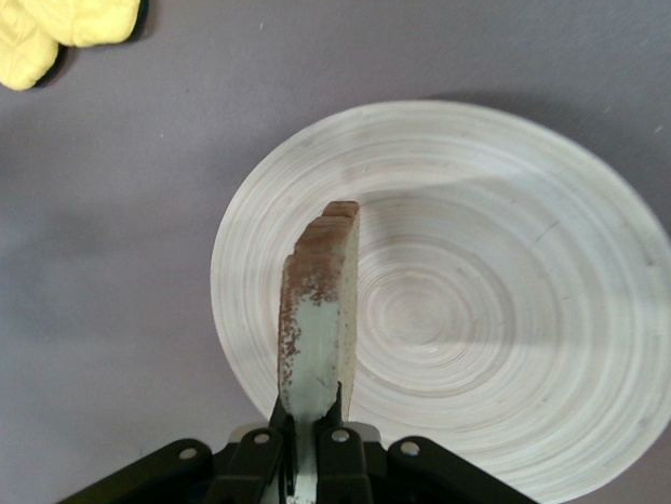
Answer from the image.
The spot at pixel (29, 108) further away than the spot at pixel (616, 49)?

yes

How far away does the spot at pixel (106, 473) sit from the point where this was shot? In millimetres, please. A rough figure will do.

555

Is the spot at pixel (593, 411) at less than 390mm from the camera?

yes

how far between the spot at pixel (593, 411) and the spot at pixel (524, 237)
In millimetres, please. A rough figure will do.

120

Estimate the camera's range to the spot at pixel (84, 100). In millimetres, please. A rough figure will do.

344

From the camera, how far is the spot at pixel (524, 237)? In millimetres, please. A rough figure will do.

241

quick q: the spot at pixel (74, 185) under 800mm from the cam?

yes

